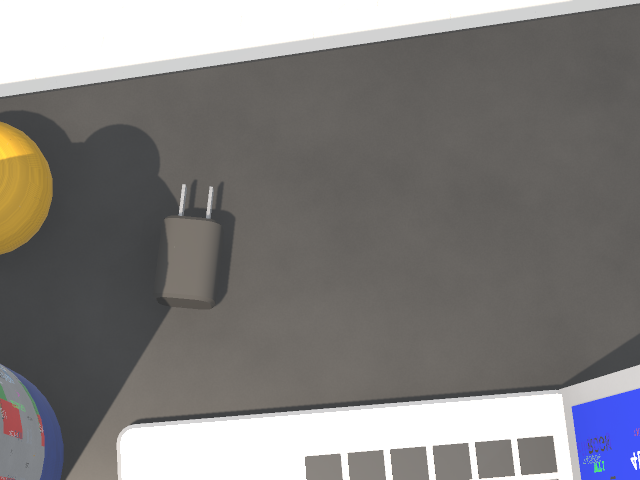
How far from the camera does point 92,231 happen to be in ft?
1.807

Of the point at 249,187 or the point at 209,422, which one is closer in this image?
the point at 209,422

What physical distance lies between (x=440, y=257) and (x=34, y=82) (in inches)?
31.86

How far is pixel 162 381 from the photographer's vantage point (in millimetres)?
534

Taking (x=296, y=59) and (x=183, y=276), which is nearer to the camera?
(x=183, y=276)

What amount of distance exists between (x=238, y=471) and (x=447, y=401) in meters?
0.098

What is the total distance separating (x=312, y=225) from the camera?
553 millimetres

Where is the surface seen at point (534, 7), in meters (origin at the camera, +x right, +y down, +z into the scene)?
(0.236, -0.256, 1.281)

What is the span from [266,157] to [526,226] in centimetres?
12.9

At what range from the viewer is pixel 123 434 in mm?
516

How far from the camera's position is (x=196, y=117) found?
56.5cm

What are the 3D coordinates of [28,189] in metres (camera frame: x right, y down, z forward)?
(-0.127, -0.022, 0.508)

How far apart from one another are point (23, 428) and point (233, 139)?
0.593 ft

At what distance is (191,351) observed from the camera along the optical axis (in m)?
0.538

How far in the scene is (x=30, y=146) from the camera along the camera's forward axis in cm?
51.7

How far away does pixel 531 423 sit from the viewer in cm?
52.0

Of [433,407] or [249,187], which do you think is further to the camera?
[249,187]
